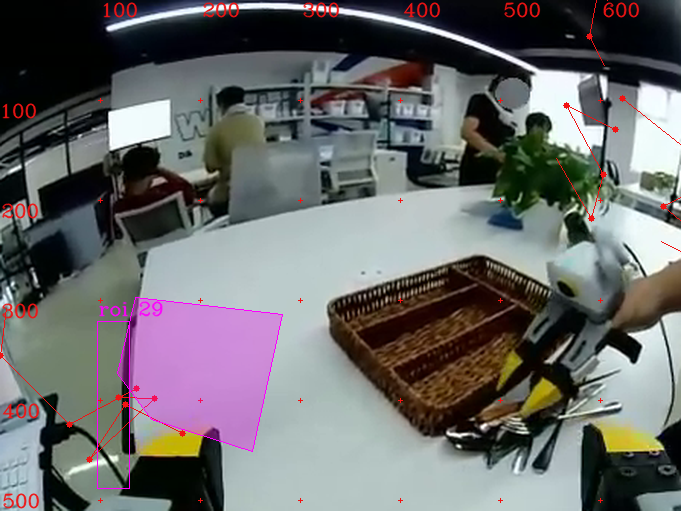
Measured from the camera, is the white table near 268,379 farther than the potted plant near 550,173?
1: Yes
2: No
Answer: 2
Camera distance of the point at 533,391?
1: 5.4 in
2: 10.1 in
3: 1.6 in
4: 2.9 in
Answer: 2
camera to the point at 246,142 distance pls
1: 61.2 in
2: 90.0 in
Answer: 2
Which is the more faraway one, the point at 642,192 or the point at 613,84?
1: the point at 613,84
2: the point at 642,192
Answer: 1
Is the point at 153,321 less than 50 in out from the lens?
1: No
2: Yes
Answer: 2
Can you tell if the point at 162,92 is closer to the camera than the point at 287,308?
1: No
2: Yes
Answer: 1
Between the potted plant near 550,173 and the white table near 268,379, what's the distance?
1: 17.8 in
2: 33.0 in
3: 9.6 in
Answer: 2
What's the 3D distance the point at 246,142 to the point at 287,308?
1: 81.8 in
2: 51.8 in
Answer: 1
